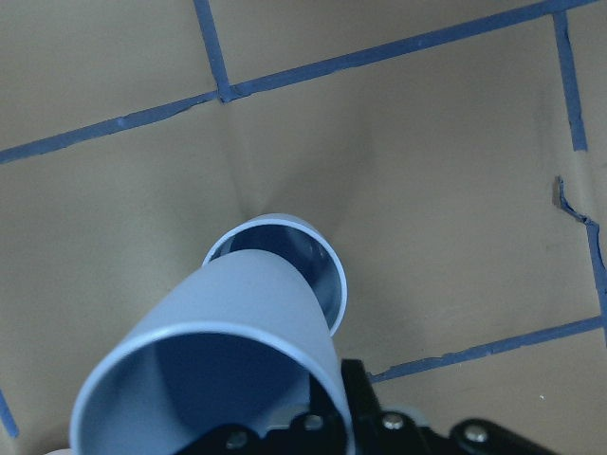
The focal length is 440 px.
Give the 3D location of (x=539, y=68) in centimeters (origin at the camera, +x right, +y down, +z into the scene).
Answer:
(16.3, -11.1, 31.0)

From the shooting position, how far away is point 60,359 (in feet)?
1.125

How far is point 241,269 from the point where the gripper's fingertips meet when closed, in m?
0.059

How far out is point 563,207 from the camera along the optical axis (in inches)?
12.78

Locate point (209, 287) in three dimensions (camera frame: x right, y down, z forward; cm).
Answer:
(-3.5, 2.2, 15.5)

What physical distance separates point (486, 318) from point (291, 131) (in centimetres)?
20.6

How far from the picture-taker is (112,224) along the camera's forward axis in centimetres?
32.6

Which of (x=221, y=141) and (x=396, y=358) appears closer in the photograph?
(x=221, y=141)

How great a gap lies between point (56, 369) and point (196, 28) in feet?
0.922

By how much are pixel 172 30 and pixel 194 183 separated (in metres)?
0.107

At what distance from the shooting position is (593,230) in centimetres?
32.8

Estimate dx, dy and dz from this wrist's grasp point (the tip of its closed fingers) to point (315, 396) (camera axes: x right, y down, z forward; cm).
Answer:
(-0.9, -0.9, -3.0)

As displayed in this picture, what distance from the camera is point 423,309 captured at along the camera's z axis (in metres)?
0.337

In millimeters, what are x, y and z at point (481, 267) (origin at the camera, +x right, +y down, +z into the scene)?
(130, 33, 332)

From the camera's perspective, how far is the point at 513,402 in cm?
34.9

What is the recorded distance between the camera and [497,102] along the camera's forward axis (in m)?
0.314

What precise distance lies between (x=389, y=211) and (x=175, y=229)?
15.9 cm

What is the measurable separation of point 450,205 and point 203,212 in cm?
18.3

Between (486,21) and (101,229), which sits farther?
(101,229)

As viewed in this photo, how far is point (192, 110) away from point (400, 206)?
16.7cm

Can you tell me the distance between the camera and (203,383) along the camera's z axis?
0.640 ft

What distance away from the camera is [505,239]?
12.95 inches

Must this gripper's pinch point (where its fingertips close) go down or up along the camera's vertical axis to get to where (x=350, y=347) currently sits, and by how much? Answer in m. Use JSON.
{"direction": "down", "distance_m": 0.036}

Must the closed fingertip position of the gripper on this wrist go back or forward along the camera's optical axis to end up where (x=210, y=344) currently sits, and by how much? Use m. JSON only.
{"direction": "forward", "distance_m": 0.049}
